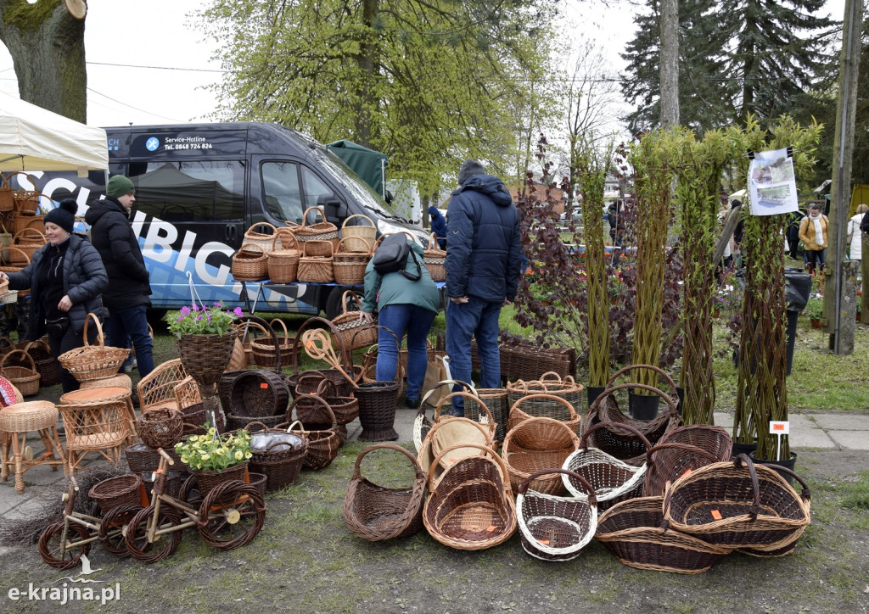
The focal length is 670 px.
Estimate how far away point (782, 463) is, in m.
3.799
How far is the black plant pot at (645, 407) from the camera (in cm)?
482.8
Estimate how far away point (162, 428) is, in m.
3.803
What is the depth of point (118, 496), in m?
3.326
